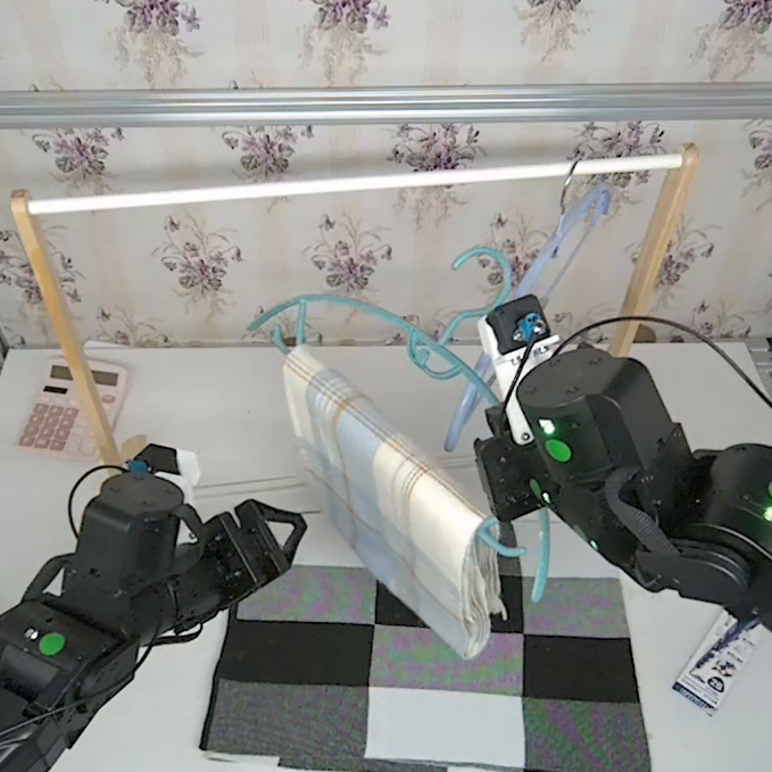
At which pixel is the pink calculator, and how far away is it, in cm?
(56, 422), 111.7 cm
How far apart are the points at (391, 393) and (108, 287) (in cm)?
60.1
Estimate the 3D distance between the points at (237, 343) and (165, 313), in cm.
11.5
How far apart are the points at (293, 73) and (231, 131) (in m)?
0.112
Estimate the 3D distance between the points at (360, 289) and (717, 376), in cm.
73.4
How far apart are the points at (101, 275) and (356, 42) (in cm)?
49.2
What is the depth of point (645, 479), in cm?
43.4
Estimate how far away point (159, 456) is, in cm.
69.3
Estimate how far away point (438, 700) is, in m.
0.885
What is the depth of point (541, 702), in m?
0.881
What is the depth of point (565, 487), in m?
0.472
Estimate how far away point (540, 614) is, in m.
0.953
